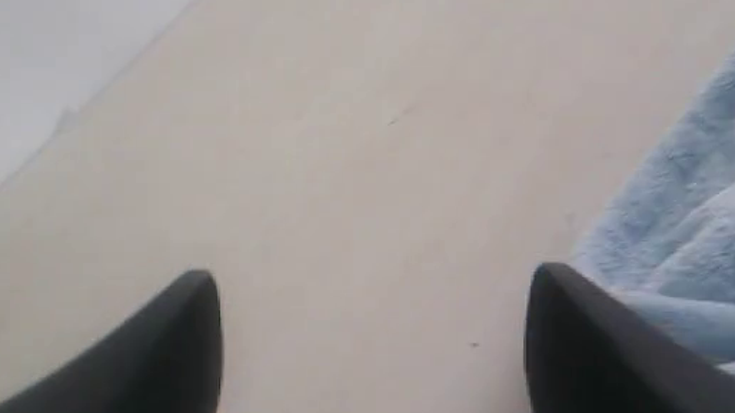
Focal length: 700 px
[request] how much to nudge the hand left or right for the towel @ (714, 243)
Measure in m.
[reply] For the towel @ (714, 243): 0.123 m to the right.
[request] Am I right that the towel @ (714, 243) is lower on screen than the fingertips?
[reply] No.
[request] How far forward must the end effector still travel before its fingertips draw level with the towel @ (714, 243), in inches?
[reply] Something like 5.2 in.
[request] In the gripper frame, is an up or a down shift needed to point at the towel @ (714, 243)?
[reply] To aim directly at the towel @ (714, 243), the end effector must shift, in its own frame, down.
